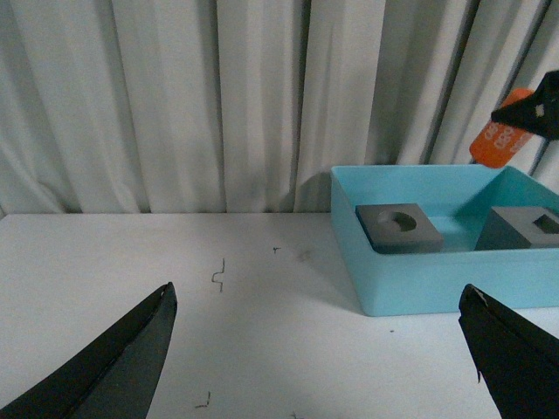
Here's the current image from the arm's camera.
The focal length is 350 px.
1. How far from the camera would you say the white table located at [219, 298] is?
~18 inches
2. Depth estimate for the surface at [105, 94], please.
~20 inches
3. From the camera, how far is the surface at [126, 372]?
~3 inches
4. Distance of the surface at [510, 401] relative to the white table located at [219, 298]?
~16 inches
